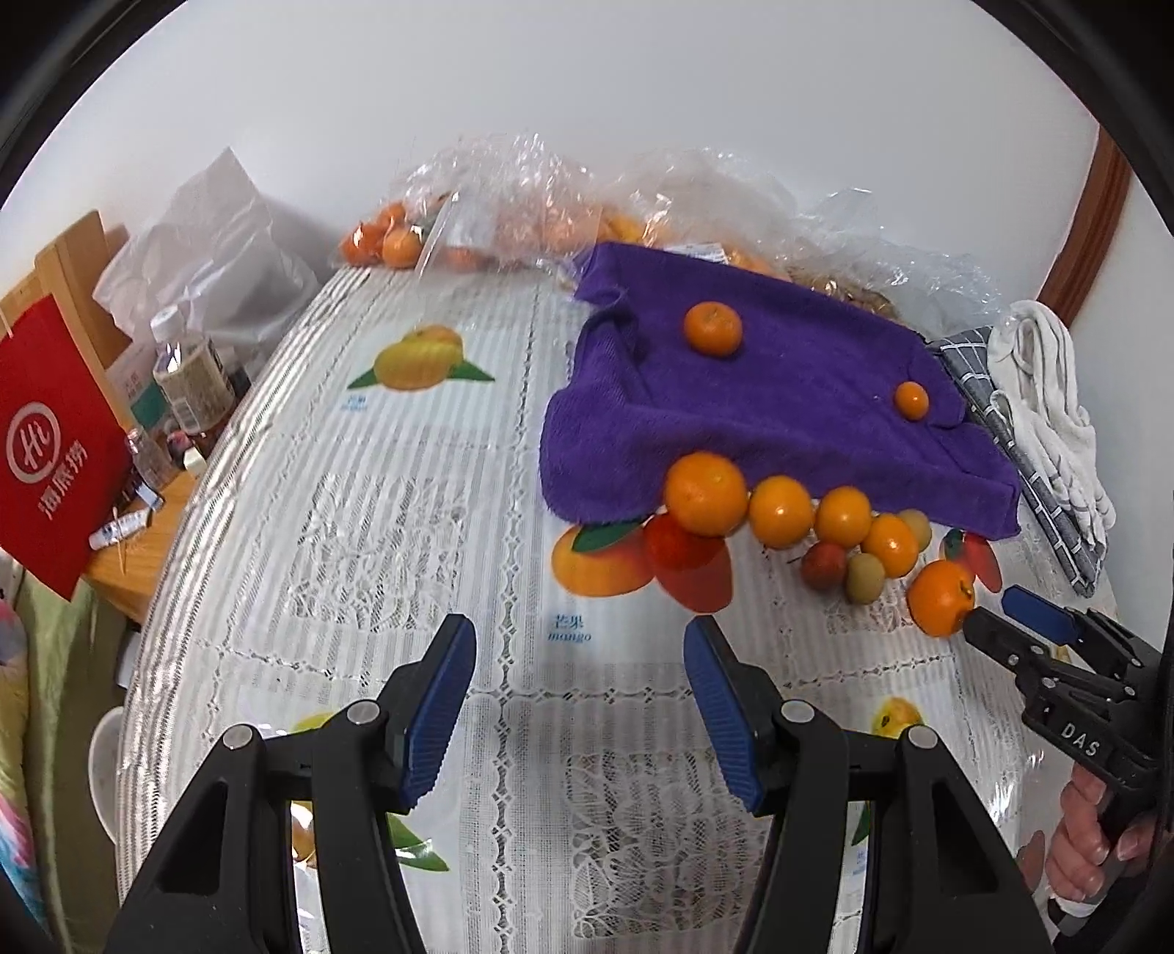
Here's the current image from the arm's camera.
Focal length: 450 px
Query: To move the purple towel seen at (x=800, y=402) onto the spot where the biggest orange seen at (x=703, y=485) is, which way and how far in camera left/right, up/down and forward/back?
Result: Left: 97 mm, then down: 63 mm, then back: 85 mm.
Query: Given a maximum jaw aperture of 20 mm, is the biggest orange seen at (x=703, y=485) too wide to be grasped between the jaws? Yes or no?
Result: Yes.
